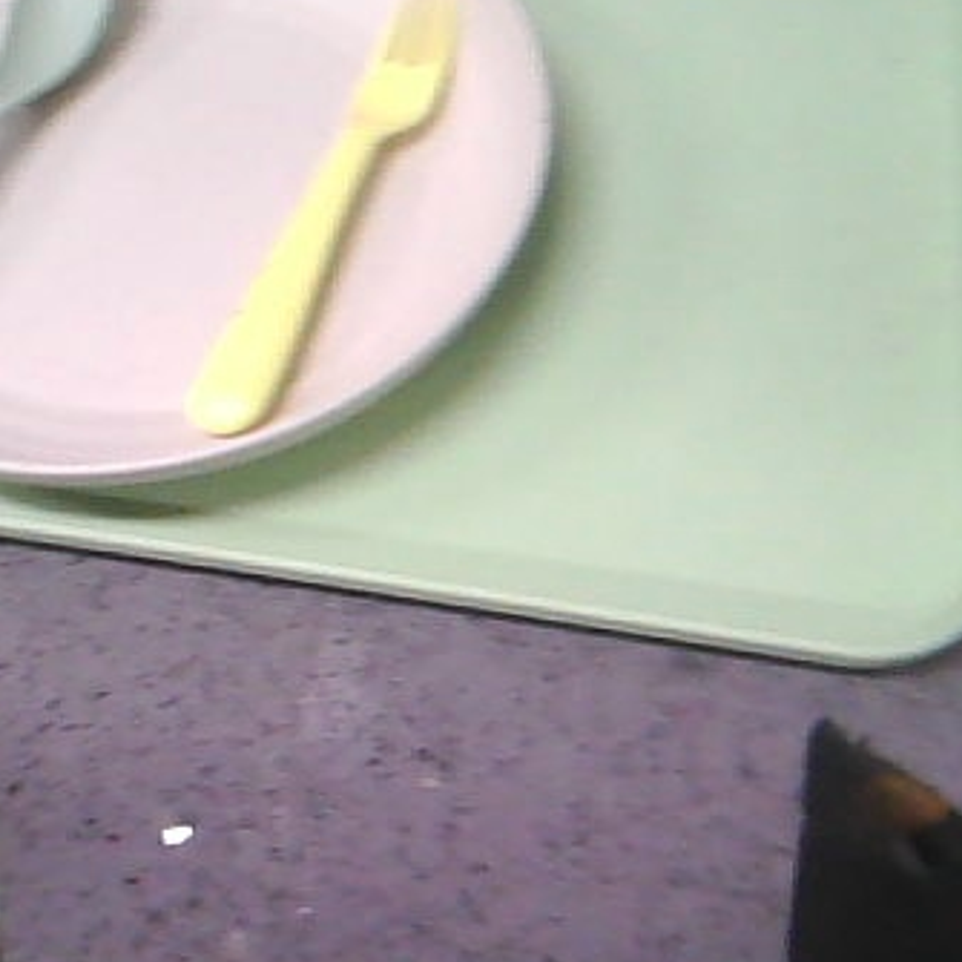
Query: Which half of the frame is the worse place to drop a tool that must not touch the fork @ <245, 371>, left or right?
a) left
b) right
Result: a) left
Query: Suppose the image is cut in two down the middle and only the left piece is saved. Is the part of the tray @ <719, 423> in the saved piece?
a) no
b) yes
Result: a) no
Query: Which way, left or right, should the robot turn its wrist to bring the fork @ <245, 371> to the middle of the picture?
a) left
b) right
Result: a) left
